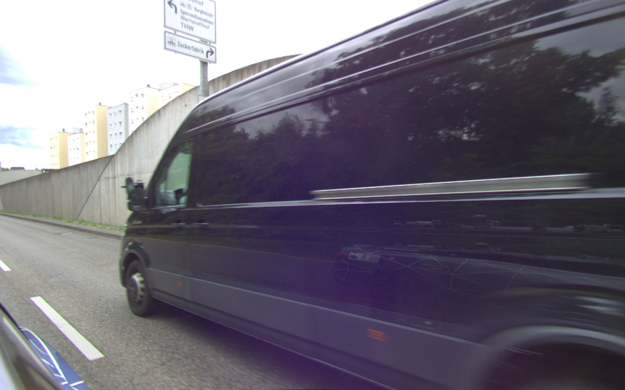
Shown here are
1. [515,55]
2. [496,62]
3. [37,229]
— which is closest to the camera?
[496,62]

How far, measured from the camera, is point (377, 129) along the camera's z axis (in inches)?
77.6

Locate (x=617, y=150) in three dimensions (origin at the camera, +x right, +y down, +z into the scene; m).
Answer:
(1.20, -0.16, 1.26)

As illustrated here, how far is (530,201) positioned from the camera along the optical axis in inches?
54.1

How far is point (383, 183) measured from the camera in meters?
1.87

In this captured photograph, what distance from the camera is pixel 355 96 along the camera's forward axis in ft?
6.82

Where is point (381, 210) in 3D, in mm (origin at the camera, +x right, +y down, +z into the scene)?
(426, 90, 1859)

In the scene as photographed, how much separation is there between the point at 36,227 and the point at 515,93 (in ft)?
79.5

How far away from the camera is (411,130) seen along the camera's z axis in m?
1.78

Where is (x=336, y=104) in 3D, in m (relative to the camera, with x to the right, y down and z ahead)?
(0.19, -0.58, 2.16)

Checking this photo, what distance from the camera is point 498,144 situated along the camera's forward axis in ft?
4.99

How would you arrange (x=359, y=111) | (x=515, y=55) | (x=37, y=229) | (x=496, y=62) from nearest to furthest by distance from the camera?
(x=496, y=62), (x=515, y=55), (x=359, y=111), (x=37, y=229)

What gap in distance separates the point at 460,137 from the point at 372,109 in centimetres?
55

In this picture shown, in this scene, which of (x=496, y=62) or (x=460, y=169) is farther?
(x=460, y=169)

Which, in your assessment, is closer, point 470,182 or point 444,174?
point 470,182

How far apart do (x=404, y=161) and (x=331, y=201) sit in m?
0.51

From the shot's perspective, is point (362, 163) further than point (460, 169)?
Yes

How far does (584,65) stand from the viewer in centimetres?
133

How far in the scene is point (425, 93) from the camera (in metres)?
1.78

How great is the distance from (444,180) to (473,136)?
26cm

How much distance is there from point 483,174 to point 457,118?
354 mm

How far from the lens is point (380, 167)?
1946 millimetres

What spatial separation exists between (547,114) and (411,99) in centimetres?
63
